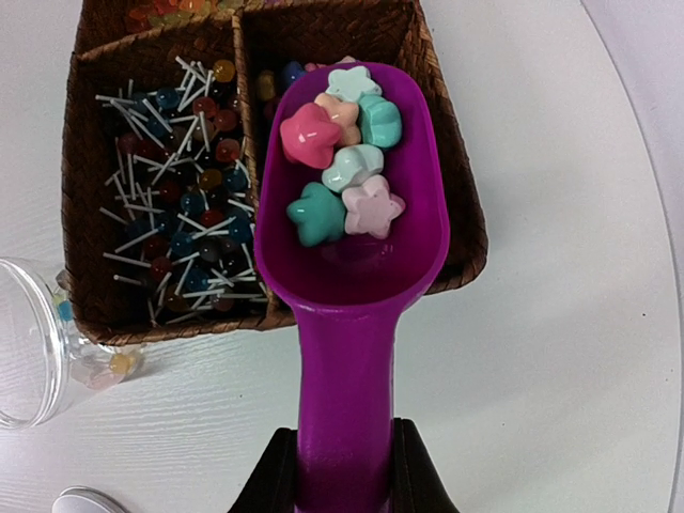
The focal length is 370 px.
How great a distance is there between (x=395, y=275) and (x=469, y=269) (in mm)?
63

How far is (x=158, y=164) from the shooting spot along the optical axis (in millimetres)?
197

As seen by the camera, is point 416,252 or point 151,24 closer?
point 416,252

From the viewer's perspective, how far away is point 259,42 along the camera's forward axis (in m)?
0.177

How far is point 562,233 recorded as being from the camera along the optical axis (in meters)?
0.239

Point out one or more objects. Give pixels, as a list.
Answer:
- scoop [353, 278]

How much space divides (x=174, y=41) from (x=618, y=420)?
0.427 m

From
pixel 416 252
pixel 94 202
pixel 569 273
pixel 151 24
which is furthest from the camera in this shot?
pixel 569 273

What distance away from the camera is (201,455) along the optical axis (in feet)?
0.698

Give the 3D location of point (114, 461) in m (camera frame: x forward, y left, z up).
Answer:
(0.207, 0.161, -0.149)

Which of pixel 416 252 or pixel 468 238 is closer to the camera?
pixel 416 252

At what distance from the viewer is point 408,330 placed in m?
0.227

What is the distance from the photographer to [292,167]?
0.418 ft

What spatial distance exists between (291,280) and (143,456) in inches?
8.43

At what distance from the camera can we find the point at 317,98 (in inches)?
5.08

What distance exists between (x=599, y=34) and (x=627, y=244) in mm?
222

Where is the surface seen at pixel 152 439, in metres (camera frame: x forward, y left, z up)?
(0.211, 0.126, -0.126)

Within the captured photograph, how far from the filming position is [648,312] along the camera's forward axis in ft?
0.793
